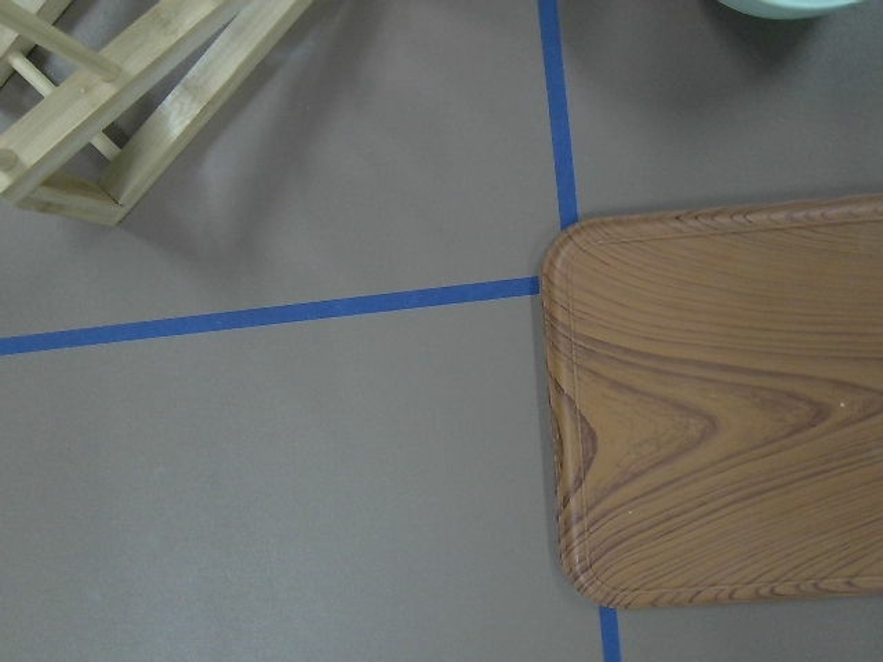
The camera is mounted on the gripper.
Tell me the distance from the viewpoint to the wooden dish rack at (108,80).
27.5 centimetres.
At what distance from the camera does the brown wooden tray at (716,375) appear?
34.1 centimetres.
